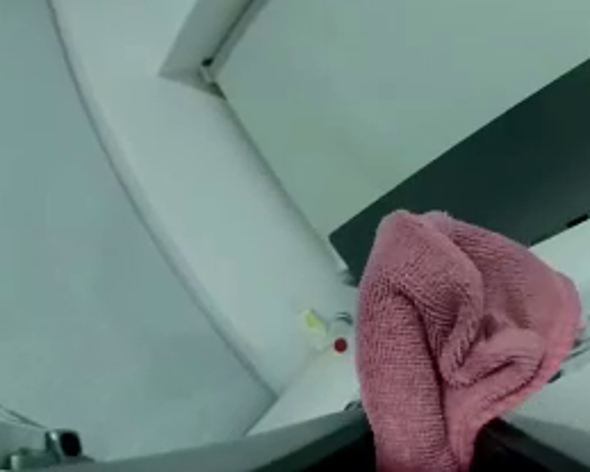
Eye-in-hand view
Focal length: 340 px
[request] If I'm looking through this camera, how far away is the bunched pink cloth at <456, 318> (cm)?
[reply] 8.5 cm.
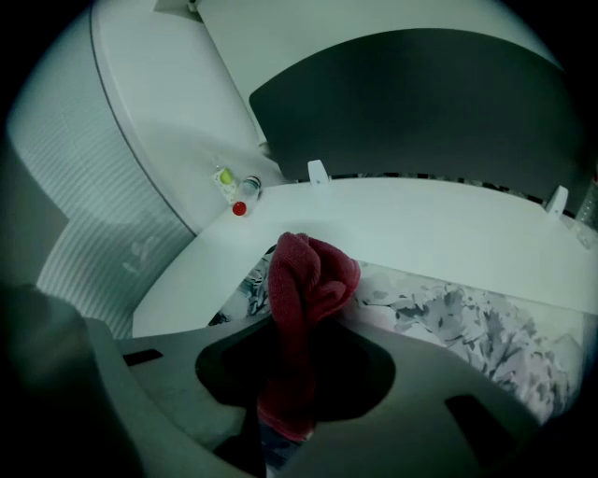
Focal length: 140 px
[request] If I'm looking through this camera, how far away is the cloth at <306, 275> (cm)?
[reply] 9.5 cm.
